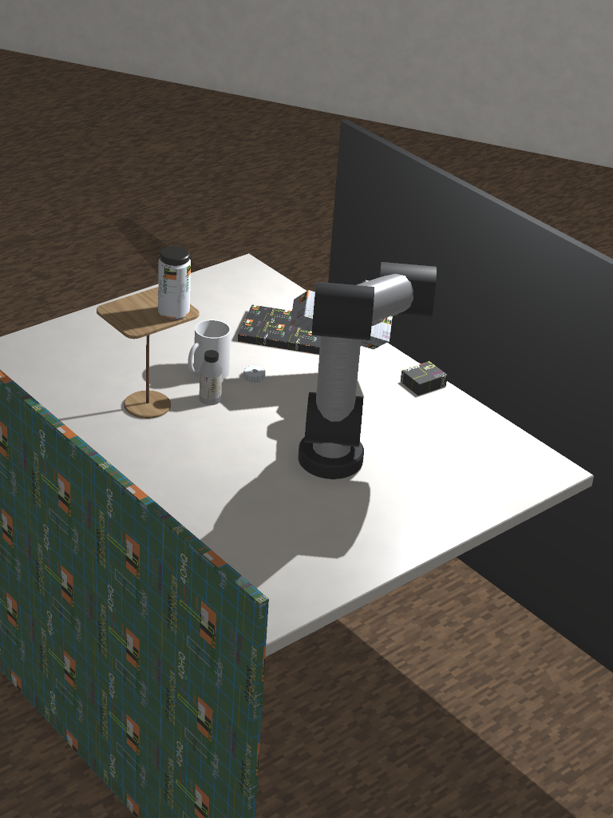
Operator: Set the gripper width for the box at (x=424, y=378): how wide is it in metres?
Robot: 0.09 meters
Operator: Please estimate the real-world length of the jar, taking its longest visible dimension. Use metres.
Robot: 0.15 meters
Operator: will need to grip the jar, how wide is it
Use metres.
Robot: 0.06 meters
